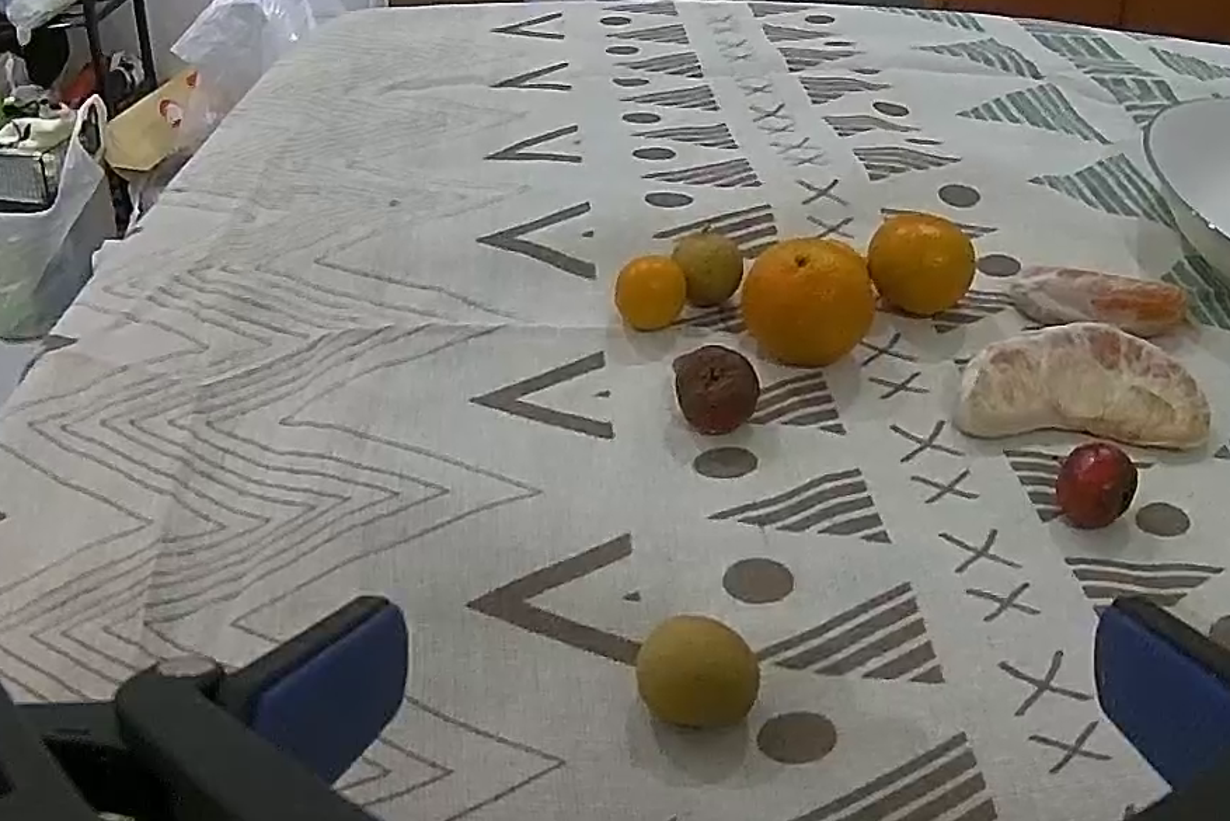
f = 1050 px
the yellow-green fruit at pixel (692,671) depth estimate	221 mm
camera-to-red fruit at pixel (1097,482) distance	283 mm
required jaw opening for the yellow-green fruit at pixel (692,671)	27 mm
